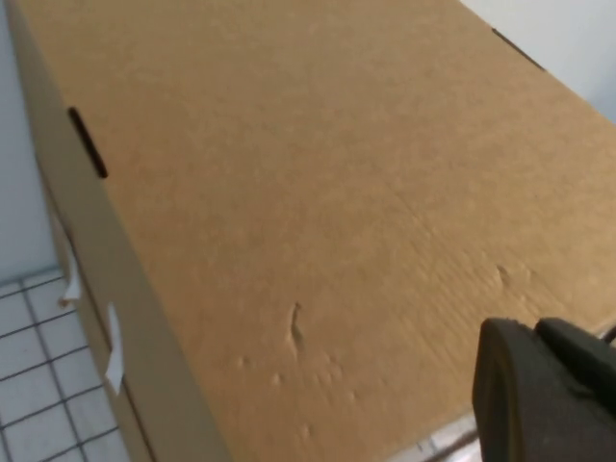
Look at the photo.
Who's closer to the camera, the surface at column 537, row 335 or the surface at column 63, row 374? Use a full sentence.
From the camera's viewpoint, the closer of the surface at column 537, row 335 and the surface at column 63, row 374 is the surface at column 537, row 335.

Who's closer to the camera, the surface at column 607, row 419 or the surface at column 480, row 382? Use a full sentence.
From the camera's viewpoint, the closer of the surface at column 607, row 419 and the surface at column 480, row 382 is the surface at column 607, row 419.

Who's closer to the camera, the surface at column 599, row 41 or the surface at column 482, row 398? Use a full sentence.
From the camera's viewpoint, the closer of the surface at column 599, row 41 and the surface at column 482, row 398 is the surface at column 482, row 398.

